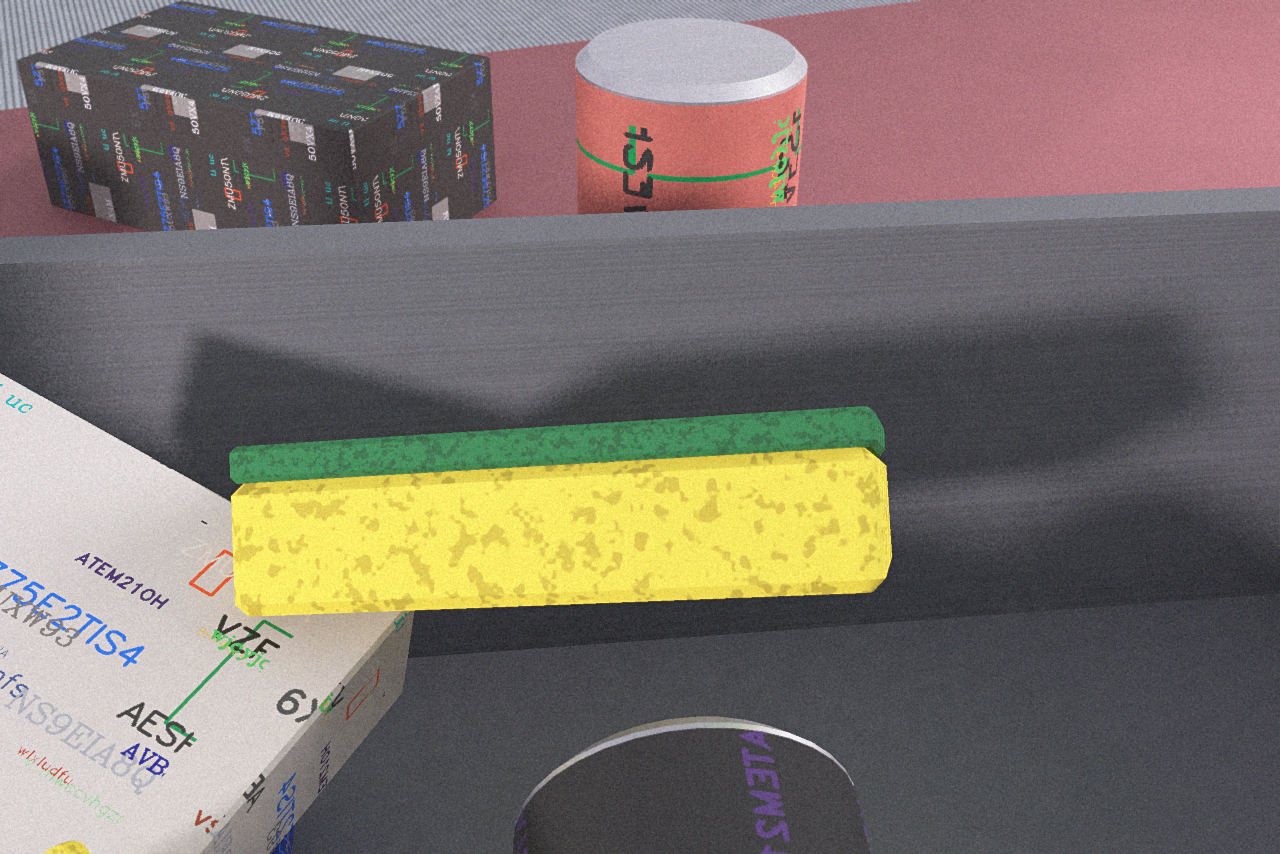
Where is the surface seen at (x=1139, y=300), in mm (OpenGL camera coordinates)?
(117, 30, -321)

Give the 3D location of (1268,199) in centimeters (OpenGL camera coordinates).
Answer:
(14.6, 5.3, -31.7)

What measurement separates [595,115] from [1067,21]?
513 mm

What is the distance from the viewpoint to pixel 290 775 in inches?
8.55

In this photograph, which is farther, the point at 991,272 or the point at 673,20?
the point at 673,20

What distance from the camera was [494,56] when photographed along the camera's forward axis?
2.506 ft

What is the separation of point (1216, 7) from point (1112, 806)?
695mm

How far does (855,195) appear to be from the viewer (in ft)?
2.004

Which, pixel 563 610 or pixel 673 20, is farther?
pixel 673 20

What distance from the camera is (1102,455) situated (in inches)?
13.60

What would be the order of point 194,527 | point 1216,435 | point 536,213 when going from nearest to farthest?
point 194,527
point 1216,435
point 536,213

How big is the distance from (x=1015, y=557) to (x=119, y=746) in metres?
0.236

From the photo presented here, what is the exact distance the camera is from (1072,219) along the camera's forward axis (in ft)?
1.007

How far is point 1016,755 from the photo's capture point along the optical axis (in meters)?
0.329

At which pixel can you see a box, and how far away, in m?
(258,124), 0.512 m

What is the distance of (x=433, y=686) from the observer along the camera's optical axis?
34.6 cm

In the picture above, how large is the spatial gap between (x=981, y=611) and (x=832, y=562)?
0.601ft

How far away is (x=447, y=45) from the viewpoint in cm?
359.5
